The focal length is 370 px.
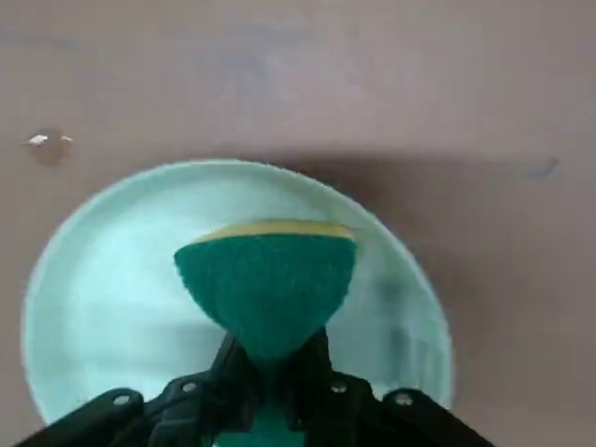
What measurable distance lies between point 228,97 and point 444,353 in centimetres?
13.5

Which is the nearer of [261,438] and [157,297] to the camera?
[261,438]

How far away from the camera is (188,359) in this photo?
0.177m

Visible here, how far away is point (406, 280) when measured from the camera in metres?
0.148

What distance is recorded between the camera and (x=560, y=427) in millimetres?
169

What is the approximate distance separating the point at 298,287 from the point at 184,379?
44 mm

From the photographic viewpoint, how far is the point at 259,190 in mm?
153

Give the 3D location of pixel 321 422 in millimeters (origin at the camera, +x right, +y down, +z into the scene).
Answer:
(6, 47, 87)

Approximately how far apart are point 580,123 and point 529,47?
0.115ft

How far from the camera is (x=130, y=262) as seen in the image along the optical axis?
0.554 feet

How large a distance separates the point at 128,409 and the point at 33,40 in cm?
15.2

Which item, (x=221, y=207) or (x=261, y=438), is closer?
(x=261, y=438)

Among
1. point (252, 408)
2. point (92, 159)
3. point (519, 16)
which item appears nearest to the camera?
point (252, 408)

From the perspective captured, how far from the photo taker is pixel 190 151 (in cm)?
15.8

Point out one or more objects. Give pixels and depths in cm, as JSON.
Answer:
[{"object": "sponge", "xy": [267, 287], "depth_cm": 12.1}, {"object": "plate", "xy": [106, 283], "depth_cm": 17.1}]

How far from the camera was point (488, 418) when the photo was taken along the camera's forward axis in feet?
0.563

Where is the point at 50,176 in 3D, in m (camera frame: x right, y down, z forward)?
(-0.111, -0.021, 0.166)

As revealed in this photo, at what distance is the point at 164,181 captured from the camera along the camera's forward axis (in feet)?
0.486
